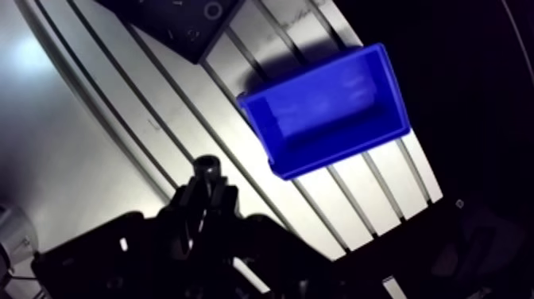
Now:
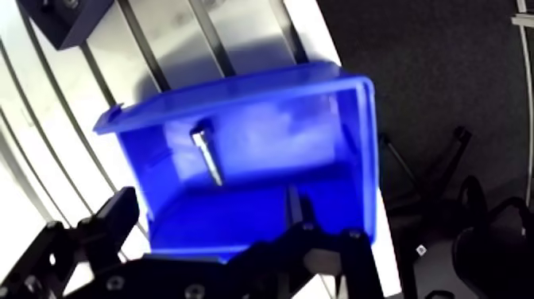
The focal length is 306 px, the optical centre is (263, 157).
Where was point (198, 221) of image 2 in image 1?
[305, 153]
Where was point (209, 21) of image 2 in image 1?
[286, 35]
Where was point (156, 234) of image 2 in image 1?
[280, 168]
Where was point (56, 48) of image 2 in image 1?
[193, 63]
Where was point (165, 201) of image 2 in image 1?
[278, 150]
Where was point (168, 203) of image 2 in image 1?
[280, 151]
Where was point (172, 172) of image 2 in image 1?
[279, 132]
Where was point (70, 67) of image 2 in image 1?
[193, 78]
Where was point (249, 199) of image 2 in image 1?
[331, 135]
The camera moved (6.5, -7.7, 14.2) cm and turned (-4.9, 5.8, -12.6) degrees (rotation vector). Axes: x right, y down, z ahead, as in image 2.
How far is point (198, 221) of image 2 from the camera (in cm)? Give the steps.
Match in image 1: (305, 153)
Lens distortion: small
With the camera's turn undone = (305, 153) rotated by (4.9, -5.8, 12.6) degrees = (277, 133)
Shift in y = 133 − 221 = -88 px
Pixels from centre = 133 − 157 = -24 px
Depth = (focal length × move down − pixels from centre × move ahead) ÷ shift = (306 × (-7.7) − (-24) × 14.2) ÷ (-88) = (-2356.2 − (-340.8)) ÷ (-88) = -2015.4 ÷ (-88) = 22.9 cm
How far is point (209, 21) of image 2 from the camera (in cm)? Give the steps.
Match in image 1: (286, 35)
Lens distortion: too large to triangulate
Estimated depth ≈ 19.8 cm
